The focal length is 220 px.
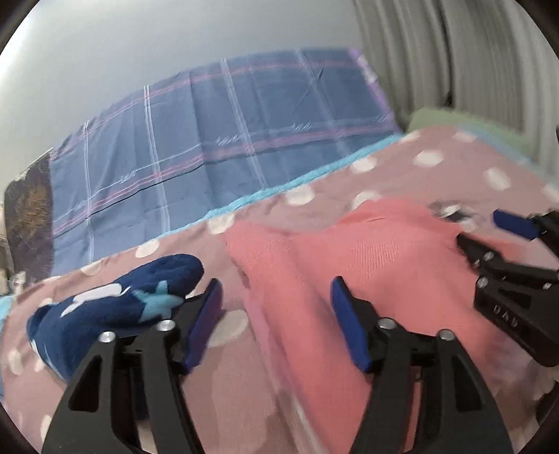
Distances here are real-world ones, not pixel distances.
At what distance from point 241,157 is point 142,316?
22.75 inches

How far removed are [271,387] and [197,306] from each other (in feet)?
0.325

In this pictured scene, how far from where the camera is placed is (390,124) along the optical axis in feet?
2.581

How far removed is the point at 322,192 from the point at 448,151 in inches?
13.34

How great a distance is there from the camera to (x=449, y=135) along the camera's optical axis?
0.443 metres

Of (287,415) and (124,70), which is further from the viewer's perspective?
(124,70)

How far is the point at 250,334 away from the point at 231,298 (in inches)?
2.68

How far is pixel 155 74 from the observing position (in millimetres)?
626

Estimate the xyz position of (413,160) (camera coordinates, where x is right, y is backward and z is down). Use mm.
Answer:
(313, -432, -156)

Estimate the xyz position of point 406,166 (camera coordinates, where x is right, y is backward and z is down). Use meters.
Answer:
(0.288, -0.426, -0.137)

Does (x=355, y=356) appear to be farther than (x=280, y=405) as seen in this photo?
No

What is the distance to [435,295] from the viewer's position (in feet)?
0.308

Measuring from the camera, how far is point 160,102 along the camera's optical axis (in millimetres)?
604

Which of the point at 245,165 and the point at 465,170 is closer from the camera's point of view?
the point at 465,170

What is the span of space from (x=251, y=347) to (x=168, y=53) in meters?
1.034

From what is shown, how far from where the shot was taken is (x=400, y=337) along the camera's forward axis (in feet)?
0.205

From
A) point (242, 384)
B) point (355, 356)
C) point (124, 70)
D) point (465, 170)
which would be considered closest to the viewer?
point (355, 356)

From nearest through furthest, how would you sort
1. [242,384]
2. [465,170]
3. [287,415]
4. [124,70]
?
[287,415] → [242,384] → [465,170] → [124,70]

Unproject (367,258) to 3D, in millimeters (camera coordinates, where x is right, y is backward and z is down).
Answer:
(58, -137, 21)

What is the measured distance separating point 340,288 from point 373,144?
799mm

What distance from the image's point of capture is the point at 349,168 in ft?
1.759

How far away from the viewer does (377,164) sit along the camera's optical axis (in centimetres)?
49.3

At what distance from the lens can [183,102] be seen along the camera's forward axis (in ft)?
2.031
